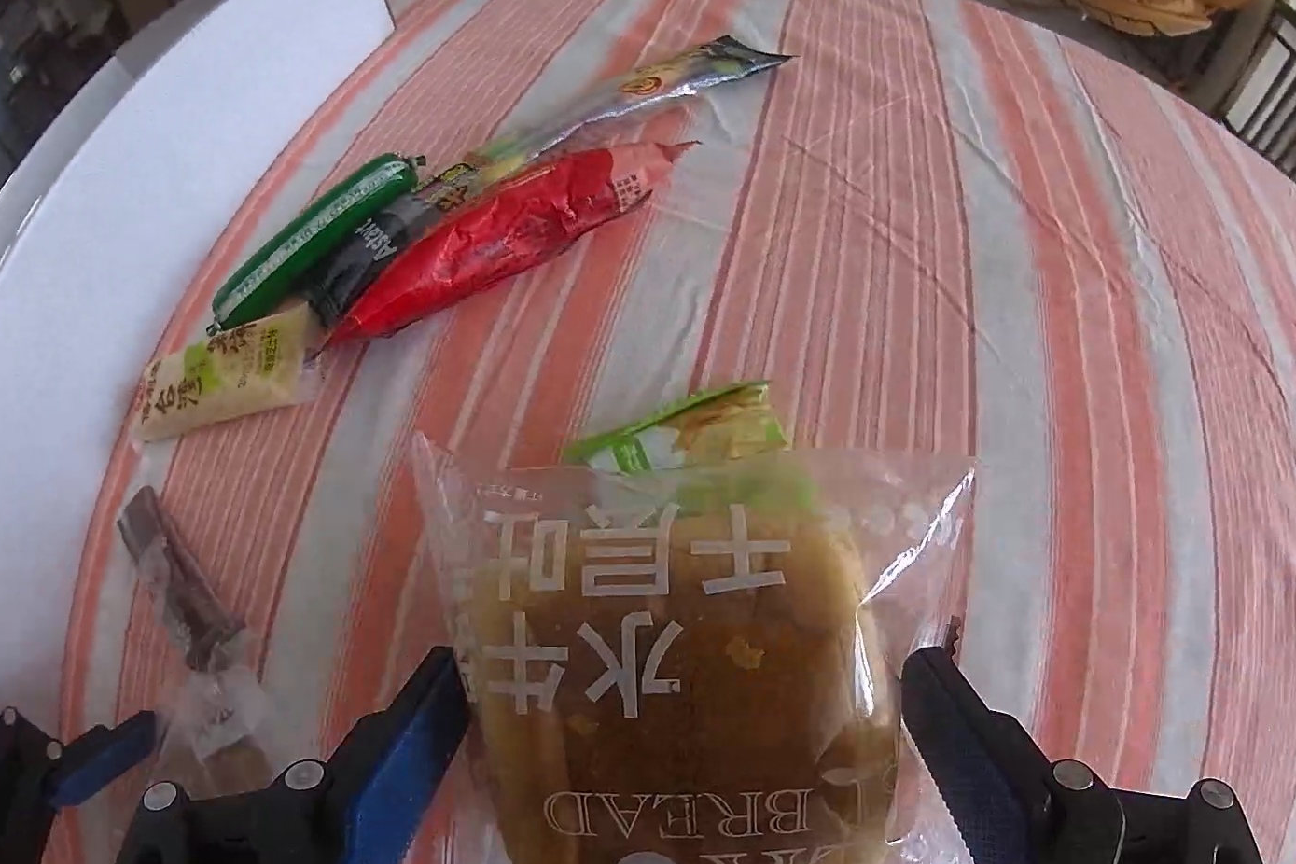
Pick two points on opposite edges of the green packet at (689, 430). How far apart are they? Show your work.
Real span ≈ 5.5 cm
Edges: (562, 457), (774, 413)
Span in pixels = √((774 − 562)² + (457 − 413)²) = 217 px
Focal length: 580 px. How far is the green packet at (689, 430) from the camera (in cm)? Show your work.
Distance = focal length × real span / span in pixels = 580 × 5.5 / 217 = 14.7 cm
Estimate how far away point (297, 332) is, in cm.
15.7
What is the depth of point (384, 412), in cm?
15.6
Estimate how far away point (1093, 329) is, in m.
0.16
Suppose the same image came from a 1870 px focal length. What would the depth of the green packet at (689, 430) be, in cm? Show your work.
Distance = focal length × real span / span in pixels = 1870 × 5.5 / 217 = 47.4 cm
